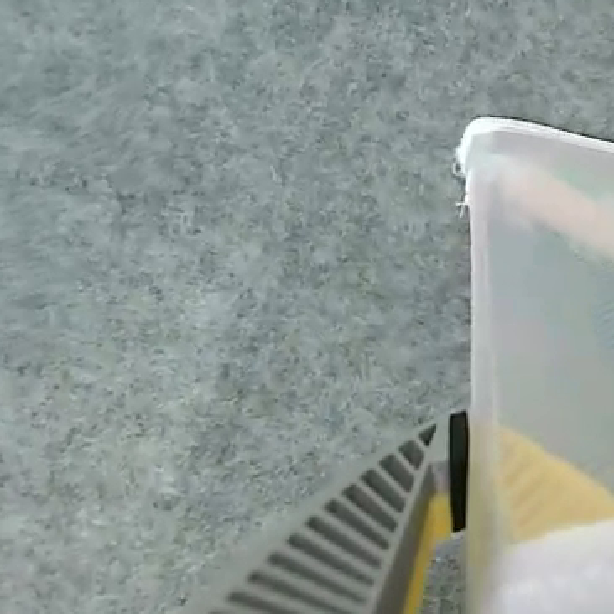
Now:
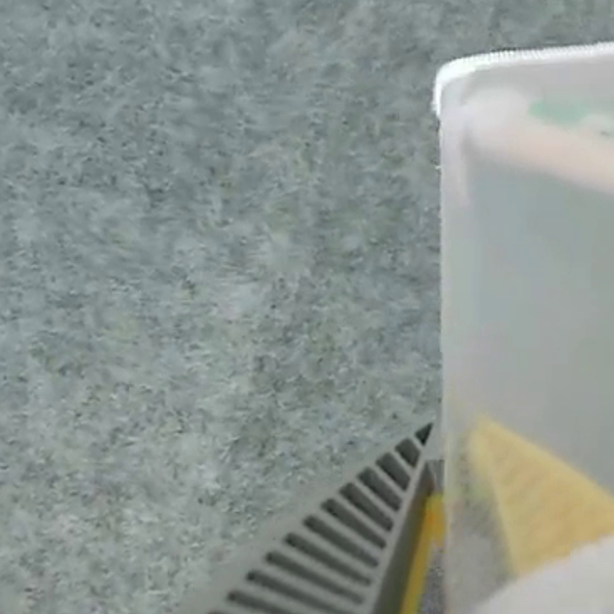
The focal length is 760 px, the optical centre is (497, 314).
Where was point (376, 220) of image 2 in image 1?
[345, 237]
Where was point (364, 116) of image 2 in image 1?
[338, 136]
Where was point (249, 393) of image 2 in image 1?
[211, 399]
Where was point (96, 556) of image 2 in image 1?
[43, 558]
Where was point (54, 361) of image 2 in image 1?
[13, 360]
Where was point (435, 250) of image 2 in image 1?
[402, 269]
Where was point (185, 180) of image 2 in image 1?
[157, 188]
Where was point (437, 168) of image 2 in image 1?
[406, 192]
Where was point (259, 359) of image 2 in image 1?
[224, 367]
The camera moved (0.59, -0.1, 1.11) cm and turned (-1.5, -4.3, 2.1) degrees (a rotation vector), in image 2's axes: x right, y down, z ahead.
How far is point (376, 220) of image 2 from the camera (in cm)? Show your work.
Same point in image 1: (345, 237)
Lens distortion: small
Without the rotation = (345, 237) rotated by (1.5, 4.3, -2.1) degrees = (400, 222)
Parallax in x = 400 − 376 = 24 px
Pixels from centre = 400 − 497 = -97 px
Depth = (focal length × move right − pixels from centre × move ahead) ÷ parallax = (760 × 0.59 − (-97) × 1.11) ÷ 24 = (448.4 − (-107.67)) ÷ 24 = 556.07 ÷ 24 = 23.2 cm
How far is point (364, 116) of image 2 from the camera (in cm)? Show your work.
Same point in image 1: (338, 136)
Lens distortion: small
Without the rotation = (338, 136) rotated by (1.5, 4.3, -2.1) degrees = (389, 122)
Parallax in x = 389 − 364 = 25 px
Pixels from centre = 389 − 497 = -108 px
Depth = (focal length × move right − pixels from centre × move ahead) ÷ parallax = (760 × 0.59 − (-108) × 1.11) ÷ 25 = (448.4 − (-119.88)) ÷ 25 = 568.28 ÷ 25 = 22.7 cm
